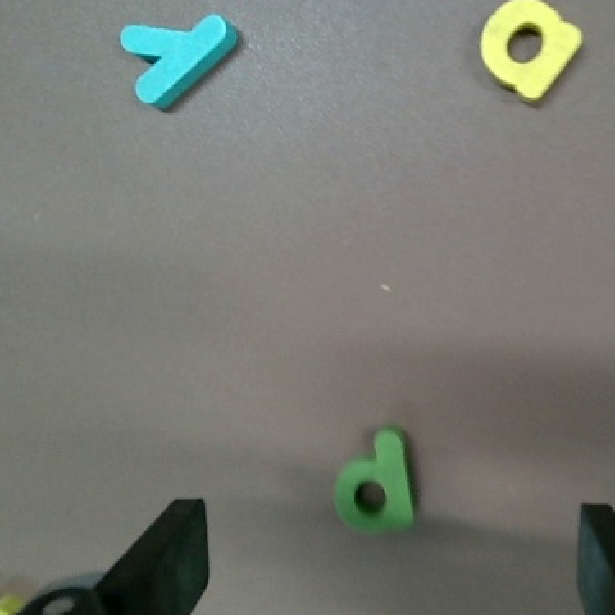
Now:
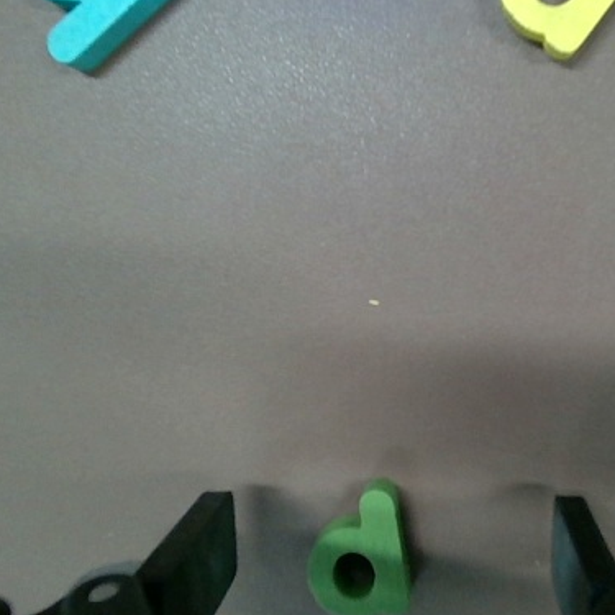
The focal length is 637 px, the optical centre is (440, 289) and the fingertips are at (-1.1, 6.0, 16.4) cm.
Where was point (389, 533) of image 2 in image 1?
[398, 467]
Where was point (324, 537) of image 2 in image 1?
[347, 468]
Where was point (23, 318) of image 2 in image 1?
[110, 300]
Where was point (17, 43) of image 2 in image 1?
[110, 87]
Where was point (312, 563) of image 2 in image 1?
[337, 487]
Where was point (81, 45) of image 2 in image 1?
[161, 89]
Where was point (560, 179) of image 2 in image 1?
[530, 194]
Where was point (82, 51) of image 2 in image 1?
[162, 94]
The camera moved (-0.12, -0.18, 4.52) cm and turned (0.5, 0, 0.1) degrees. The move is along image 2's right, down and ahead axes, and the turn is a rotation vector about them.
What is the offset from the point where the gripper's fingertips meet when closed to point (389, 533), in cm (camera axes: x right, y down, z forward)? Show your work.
In image 1: (398, 467)
Lens distortion: small
With the camera's turn undone = (398, 467) rotated by (-0.5, 0, -0.1) degrees = (398, 473)
Shift in y = 473 − 533 = -60 px
Pixels from centre = 473 − 289 = 184 px
Depth = (focal length × move down − pixels from centre × move ahead) ÷ shift = (637 × (-0.18) − 184 × 4.52) ÷ (-60) = (-114.66 − 831.68) ÷ (-60) = -946.34 ÷ (-60) = 15.8 cm
Right of the camera = (x − centre x) × depth ÷ focal length = (389 − 440) × 15.8 ÷ 637 = -1.3 cm
Down from the camera = (y − centre y) × depth ÷ focal length = (533 − 289) × 15.8 ÷ 637 = 6.1 cm
Offset = (right, down, depth) − fingertips = (-1.3, 6.1, 15.8) − (-1.1, 6.0, 16.4) = (-0.2, 0.1, -0.6) cm
Between the fingers? yes
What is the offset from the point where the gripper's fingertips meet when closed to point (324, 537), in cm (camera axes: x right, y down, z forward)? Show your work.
In image 1: (347, 468)
Lens distortion: small
With the camera's turn undone = (347, 468) rotated by (-0.5, 0, -0.1) degrees = (347, 474)
Shift in y = 474 − 537 = -63 px
Pixels from centre = 474 − 289 = 185 px
Depth = (focal length × move down − pixels from centre × move ahead) ÷ shift = (637 × (-0.18) − 185 × 4.52) ÷ (-63) = (-114.66 − 836.2) ÷ (-63) = -950.86 ÷ (-63) = 15.1 cm
Right of the camera = (x − centre x) × depth ÷ focal length = (324 − 440) × 15.1 ÷ 637 = -2.7 cm
Down from the camera = (y − centre y) × depth ÷ focal length = (537 − 289) × 15.1 ÷ 637 = 5.9 cm
Offset = (right, down, depth) − fingertips = (-2.7, 5.9, 15.1) − (-1.1, 6.0, 16.4) = (-1.6, -0.1, -1.3) cm
Between the fingers? yes
